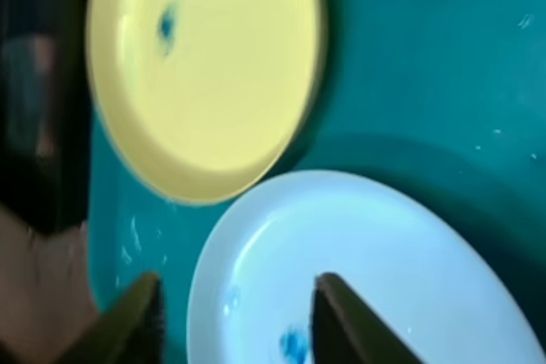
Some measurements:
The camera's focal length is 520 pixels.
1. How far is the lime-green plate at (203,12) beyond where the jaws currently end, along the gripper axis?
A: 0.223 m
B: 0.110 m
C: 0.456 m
A: 0.223 m
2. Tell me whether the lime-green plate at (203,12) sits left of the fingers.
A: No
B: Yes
B: Yes
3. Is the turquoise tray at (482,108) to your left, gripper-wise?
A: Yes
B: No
B: No
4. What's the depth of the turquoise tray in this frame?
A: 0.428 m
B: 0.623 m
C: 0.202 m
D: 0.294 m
C: 0.202 m
